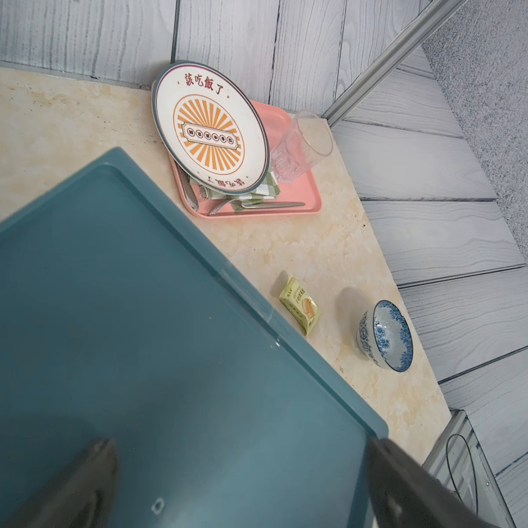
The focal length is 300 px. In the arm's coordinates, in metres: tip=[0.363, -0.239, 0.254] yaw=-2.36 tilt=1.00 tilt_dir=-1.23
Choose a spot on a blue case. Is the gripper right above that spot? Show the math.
Blue case: pixel (88, 327)
Spot straight below the gripper: (191, 439)
Offset right in the image ~ -0.043 m
Offset up in the image ~ 0.037 m
Image right, in the arm's axes = (cos(yaw), sin(yaw)) = (cos(-2.36), sin(-2.36)) = (-0.710, -0.704)
Image up, in the arm's axes = (-sin(yaw), cos(yaw)) = (0.704, -0.710)
Move = offset right * image right + offset up * image up = -0.043 * (-0.710, -0.704) + 0.037 * (0.704, -0.710) = (0.057, 0.004) m
New position = tip + move = (0.363, -0.239) + (0.057, 0.004) = (0.420, -0.235) m
Length of the move = sqrt(0.057**2 + 0.004**2) = 0.057 m
Lined up (within 0.02 m)? 0.057 >= 0.02, so no
